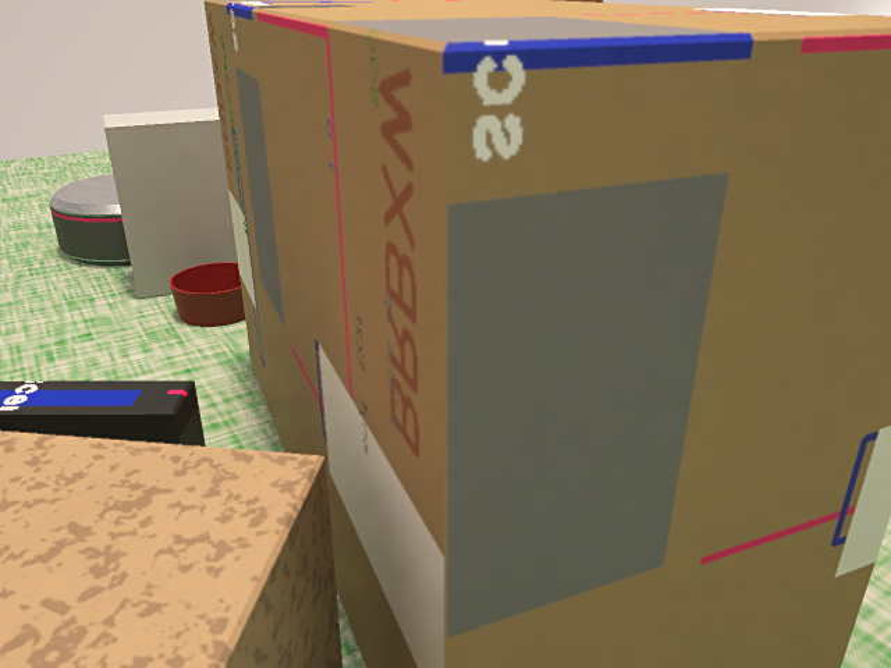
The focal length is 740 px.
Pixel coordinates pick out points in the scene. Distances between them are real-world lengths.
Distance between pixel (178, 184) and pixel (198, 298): 0.062 metres
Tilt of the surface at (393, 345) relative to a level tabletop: 90 deg
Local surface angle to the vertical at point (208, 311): 6 deg
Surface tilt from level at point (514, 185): 90 deg
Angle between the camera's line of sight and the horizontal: 26 deg
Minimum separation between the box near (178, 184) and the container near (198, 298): 0.009 metres
